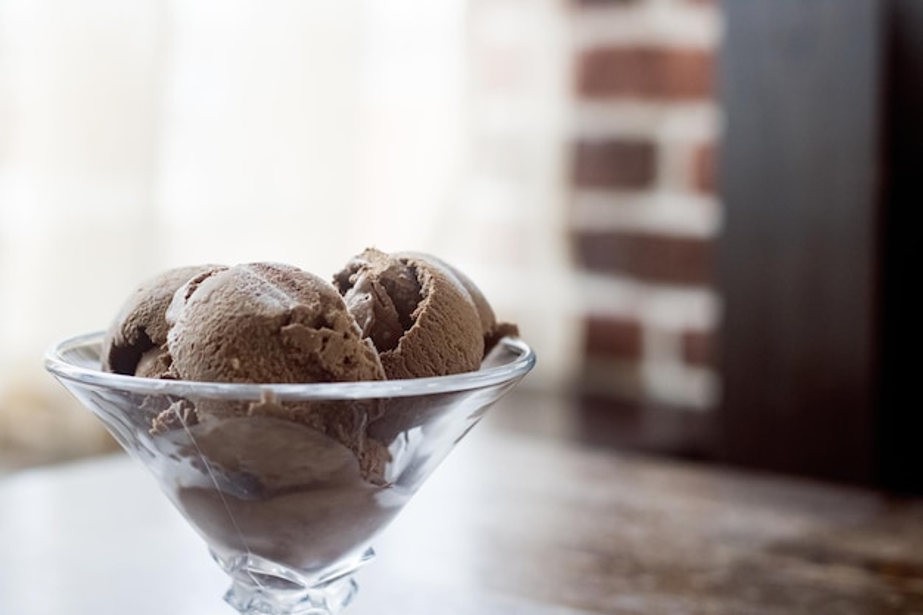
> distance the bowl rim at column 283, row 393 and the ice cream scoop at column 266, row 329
2.9 cm
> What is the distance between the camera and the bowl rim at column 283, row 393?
45.2 cm
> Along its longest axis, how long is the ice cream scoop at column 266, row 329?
5.0 cm
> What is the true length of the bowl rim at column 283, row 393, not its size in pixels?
11.1 cm
